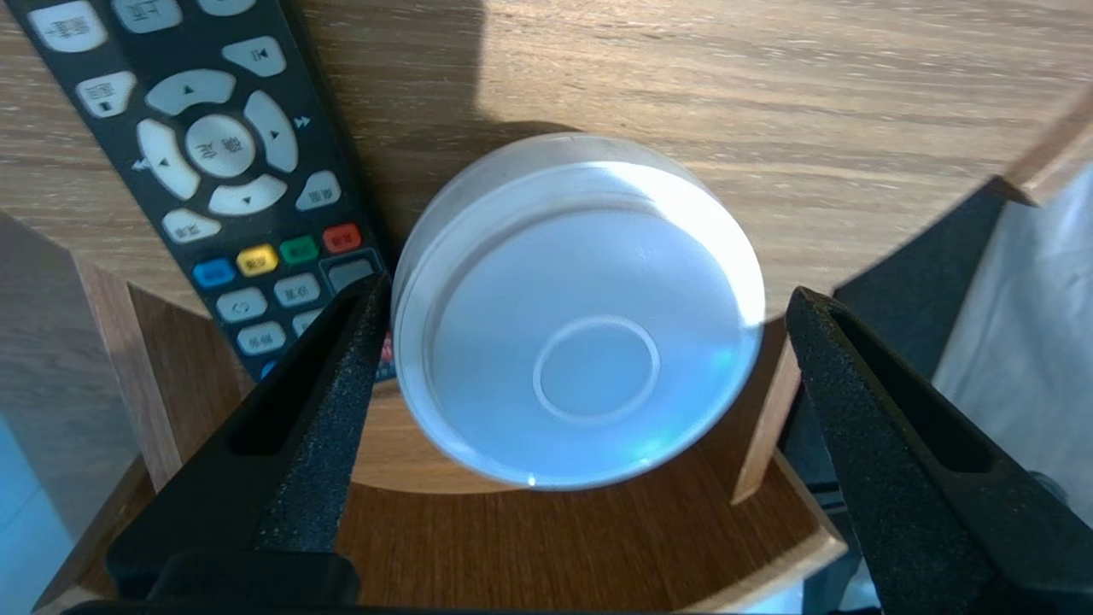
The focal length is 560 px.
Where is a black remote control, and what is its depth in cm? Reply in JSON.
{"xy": [213, 162], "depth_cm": 11.8}
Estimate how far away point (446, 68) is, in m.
0.13
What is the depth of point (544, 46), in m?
0.14
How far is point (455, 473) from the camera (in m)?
0.33
